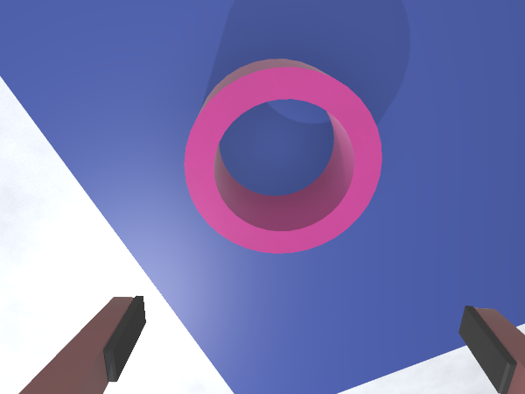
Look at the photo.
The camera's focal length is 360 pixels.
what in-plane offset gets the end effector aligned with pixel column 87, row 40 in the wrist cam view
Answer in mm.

115 mm left / 79 mm up

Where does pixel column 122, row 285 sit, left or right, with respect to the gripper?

Left

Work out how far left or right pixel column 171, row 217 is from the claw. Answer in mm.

82 mm left

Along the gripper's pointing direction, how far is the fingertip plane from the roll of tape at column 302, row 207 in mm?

Approx. 127 mm

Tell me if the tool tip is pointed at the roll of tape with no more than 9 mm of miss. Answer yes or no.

No

